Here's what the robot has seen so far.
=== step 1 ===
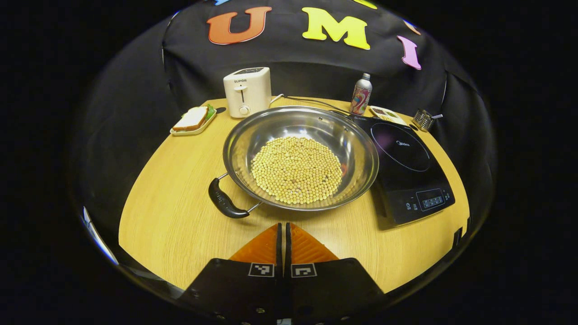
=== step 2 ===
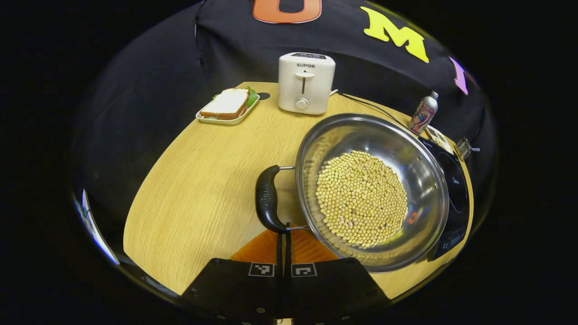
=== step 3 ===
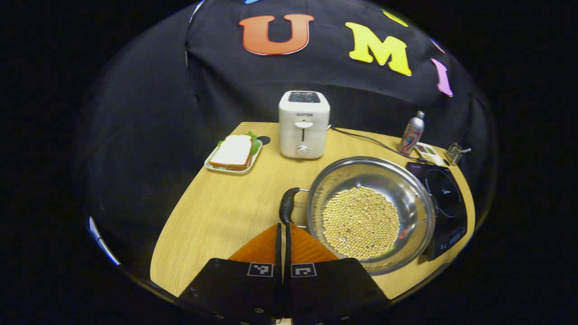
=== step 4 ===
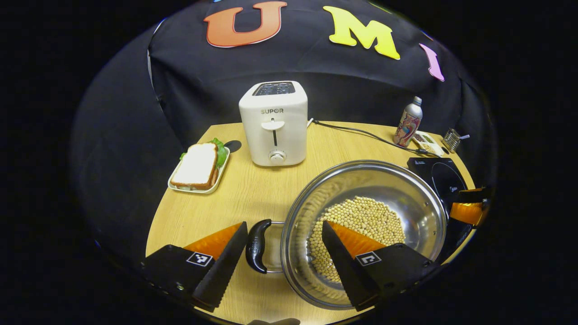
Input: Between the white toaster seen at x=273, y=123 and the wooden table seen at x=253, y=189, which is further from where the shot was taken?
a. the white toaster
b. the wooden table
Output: b
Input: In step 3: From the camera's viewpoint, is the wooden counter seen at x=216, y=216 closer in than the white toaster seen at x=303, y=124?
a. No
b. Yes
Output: b
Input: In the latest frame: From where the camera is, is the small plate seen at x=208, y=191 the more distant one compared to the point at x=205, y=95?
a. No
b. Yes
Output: a
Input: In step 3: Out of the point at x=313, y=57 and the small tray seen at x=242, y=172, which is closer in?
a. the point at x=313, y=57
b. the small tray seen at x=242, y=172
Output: b
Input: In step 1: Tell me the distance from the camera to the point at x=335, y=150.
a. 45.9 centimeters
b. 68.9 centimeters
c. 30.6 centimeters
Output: c
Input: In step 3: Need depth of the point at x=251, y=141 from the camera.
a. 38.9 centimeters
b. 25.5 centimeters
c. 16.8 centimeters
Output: a
